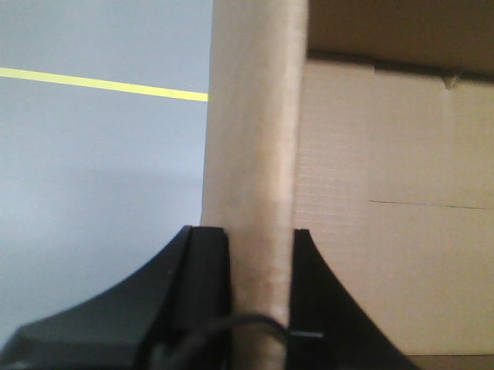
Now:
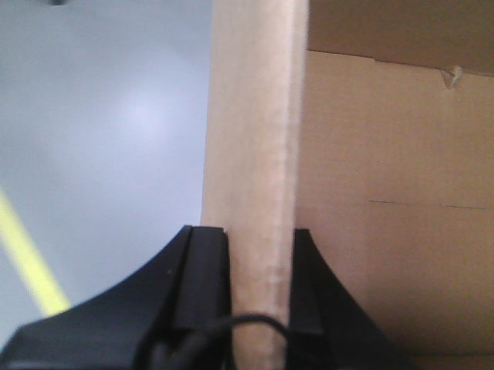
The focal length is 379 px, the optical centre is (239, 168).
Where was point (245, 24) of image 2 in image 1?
[244, 28]
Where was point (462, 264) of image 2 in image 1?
[461, 264]
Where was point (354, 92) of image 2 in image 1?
[353, 93]
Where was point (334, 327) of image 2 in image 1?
on the gripper
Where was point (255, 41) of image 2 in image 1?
[254, 45]
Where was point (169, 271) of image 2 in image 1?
on the gripper
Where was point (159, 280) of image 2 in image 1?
on the gripper
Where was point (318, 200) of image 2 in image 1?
[317, 200]
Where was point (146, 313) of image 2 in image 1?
on the gripper
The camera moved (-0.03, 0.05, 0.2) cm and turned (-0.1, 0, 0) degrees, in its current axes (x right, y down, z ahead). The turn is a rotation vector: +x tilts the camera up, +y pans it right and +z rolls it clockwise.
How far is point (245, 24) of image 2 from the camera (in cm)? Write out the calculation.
Same point in image 1: (244, 28)
Lens distortion: small
Corrected for the turn = (244, 28) rotated by (0.1, 0, 0) degrees = (244, 27)
Parallax in y = 27 - 24 = 3 px, too small to triangulate
Estimated depth ≈ 11.7 cm
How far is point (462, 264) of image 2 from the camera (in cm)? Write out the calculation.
Same point in image 1: (461, 264)
Lens distortion: small
Corrected for the turn = (461, 264) rotated by (0.1, 0, 0) degrees = (461, 263)
Parallax in x = 461 - 462 = -1 px, too small to triangulate
Estimated depth ≈ 34.4 cm
